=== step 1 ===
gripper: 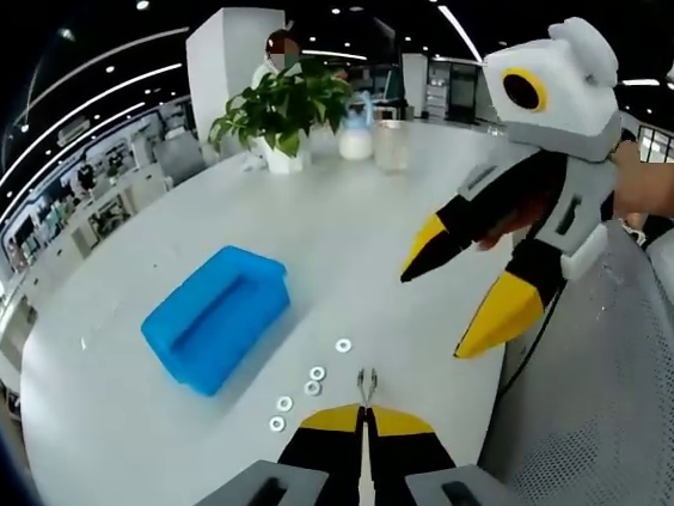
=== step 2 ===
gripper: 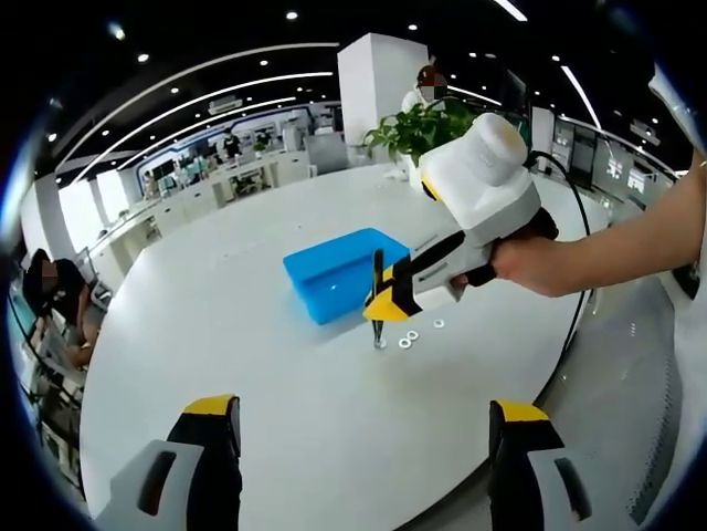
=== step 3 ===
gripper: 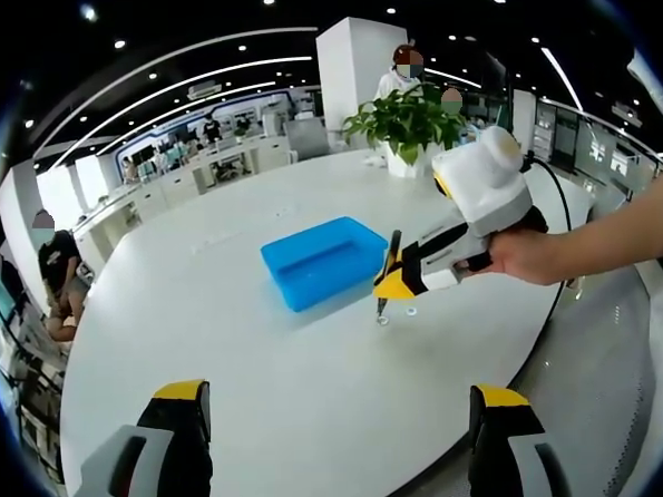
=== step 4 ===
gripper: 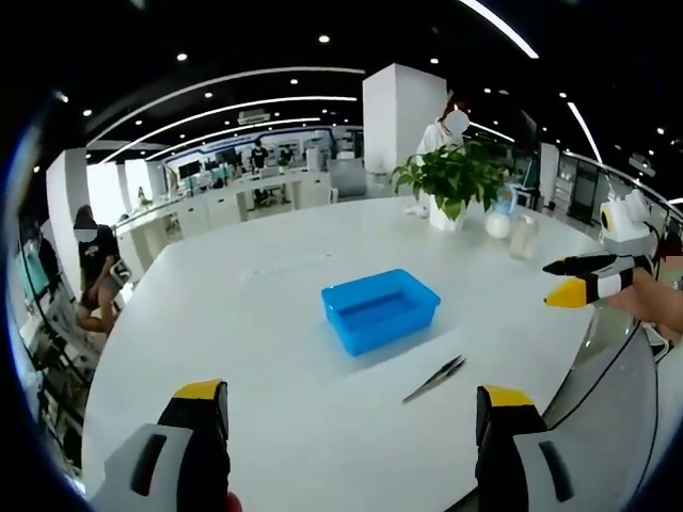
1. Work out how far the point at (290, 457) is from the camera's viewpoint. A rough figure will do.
186 millimetres
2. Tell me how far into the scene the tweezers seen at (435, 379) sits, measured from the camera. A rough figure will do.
273 millimetres
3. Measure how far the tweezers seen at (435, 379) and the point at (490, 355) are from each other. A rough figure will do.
107 millimetres
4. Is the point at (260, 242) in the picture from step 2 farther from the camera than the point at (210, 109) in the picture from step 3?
no
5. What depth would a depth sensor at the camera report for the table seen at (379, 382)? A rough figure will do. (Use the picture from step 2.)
236 millimetres
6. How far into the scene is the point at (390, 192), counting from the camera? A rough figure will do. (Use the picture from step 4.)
2530 millimetres
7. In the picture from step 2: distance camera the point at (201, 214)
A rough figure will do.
1913 millimetres
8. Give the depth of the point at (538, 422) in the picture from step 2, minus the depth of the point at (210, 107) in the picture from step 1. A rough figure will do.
-2393 millimetres
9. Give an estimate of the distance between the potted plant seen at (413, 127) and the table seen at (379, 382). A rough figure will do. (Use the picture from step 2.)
692 millimetres
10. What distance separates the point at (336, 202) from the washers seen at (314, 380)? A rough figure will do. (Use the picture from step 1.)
368 millimetres
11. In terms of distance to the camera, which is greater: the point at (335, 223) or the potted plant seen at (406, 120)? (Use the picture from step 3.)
the potted plant seen at (406, 120)
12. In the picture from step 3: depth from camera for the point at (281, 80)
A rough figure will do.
4400 millimetres
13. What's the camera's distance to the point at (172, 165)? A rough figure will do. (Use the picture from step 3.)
3975 millimetres
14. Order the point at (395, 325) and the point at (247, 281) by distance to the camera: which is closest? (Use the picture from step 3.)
the point at (395, 325)
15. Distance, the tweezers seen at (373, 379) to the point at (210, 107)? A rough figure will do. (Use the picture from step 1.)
3396 millimetres
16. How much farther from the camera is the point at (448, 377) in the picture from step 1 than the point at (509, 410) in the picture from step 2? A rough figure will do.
118 millimetres
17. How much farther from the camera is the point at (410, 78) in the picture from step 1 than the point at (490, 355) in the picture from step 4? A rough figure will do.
4275 millimetres
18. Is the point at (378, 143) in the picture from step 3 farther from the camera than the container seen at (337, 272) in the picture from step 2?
yes
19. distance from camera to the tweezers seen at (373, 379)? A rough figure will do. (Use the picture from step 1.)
211 millimetres
